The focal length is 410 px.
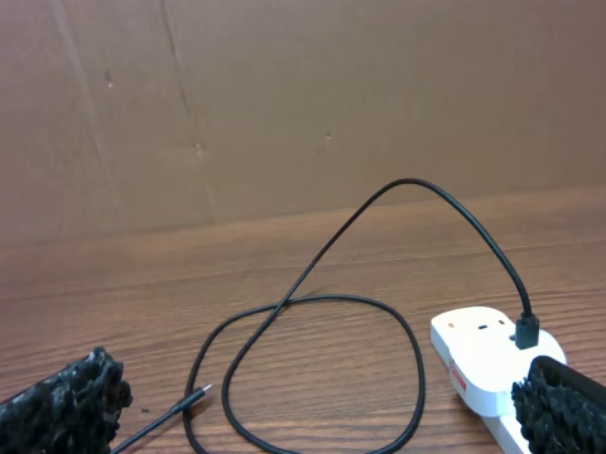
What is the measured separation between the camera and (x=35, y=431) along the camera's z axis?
69mm

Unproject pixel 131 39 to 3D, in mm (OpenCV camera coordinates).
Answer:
(-226, -249, 555)

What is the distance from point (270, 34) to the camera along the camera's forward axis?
543 millimetres

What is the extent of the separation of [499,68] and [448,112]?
0.087m

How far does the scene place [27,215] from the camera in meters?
0.667

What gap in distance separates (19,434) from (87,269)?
56.3 cm

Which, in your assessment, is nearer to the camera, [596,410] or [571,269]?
[596,410]

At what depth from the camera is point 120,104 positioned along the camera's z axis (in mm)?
590

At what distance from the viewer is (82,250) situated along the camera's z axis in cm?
63.0

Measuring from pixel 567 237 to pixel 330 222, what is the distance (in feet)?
1.000

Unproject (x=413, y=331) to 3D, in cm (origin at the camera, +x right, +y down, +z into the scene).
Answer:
(10.1, 9.5, 36.8)

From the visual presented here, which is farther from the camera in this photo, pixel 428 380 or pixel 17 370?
pixel 17 370

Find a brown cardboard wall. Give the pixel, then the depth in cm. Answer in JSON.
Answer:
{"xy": [308, 101], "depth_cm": 57.6}

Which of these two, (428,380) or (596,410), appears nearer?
(596,410)

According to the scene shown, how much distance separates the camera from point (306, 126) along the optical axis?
0.590m

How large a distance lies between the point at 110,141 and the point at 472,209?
21.01 inches

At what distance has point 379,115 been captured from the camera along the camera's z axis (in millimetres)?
578

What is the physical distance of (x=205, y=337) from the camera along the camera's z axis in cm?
40.5
